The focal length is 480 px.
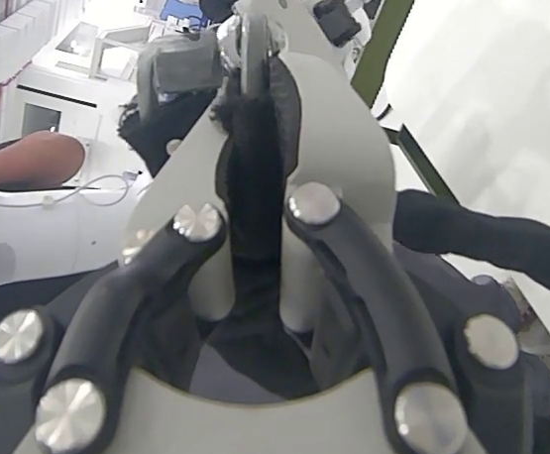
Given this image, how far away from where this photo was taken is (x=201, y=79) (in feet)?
0.571

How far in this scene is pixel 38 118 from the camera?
6.138 m

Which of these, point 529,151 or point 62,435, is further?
point 529,151

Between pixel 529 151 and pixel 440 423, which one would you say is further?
pixel 529 151

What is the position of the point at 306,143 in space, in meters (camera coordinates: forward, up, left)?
(0.105, 0.018, -0.007)

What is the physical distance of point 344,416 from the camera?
0.238ft

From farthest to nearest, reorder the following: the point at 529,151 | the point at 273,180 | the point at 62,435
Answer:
the point at 529,151
the point at 273,180
the point at 62,435

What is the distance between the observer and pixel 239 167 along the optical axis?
0.119 meters

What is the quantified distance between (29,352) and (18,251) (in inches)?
16.24

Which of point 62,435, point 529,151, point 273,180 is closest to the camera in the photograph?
point 62,435

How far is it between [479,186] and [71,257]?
384mm

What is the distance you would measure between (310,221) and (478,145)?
1.339ft

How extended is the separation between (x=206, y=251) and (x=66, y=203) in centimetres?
40.6

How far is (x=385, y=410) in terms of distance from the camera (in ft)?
0.236

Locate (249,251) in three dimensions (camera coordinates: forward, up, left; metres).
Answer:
(0.126, -0.006, 0.007)

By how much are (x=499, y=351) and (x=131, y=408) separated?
2.23 inches

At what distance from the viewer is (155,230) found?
9.6 centimetres

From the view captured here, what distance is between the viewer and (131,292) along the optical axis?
0.084m

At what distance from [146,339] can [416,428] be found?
0.138 ft

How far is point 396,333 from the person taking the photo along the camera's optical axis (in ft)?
0.255

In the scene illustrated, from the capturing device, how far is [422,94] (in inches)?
21.90

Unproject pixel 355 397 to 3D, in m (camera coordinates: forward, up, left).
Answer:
(0.075, -0.023, -0.011)
